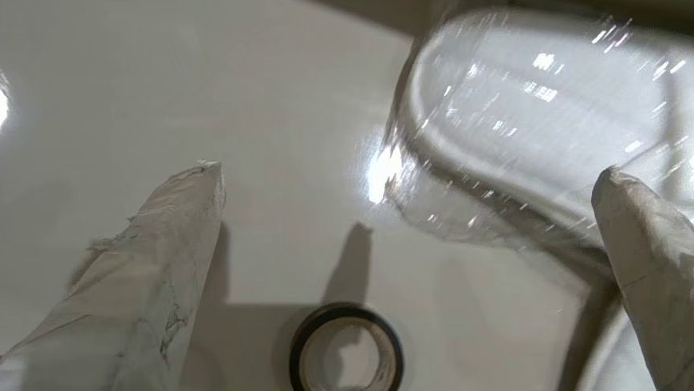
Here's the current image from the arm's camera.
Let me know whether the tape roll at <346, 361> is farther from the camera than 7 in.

Yes

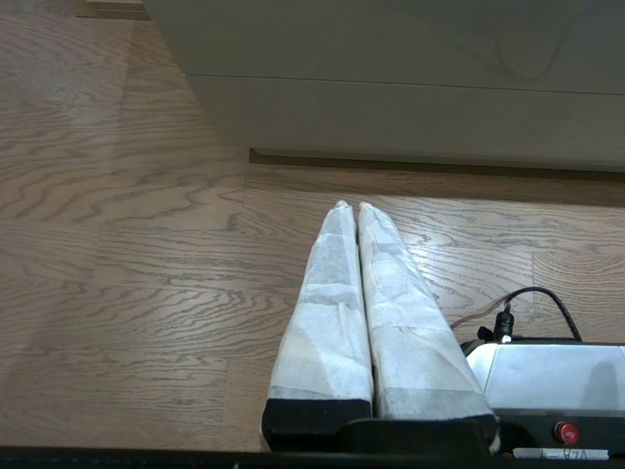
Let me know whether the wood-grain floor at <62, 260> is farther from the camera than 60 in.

No

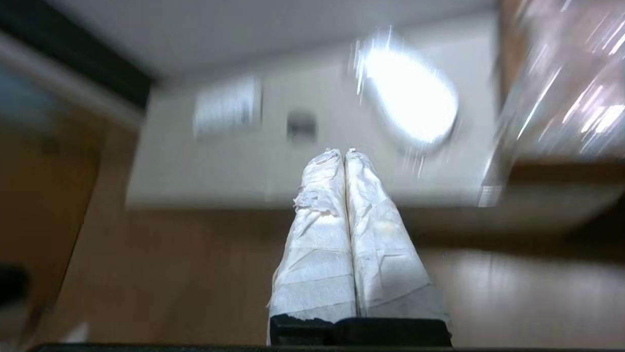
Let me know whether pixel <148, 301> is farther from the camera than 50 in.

Yes

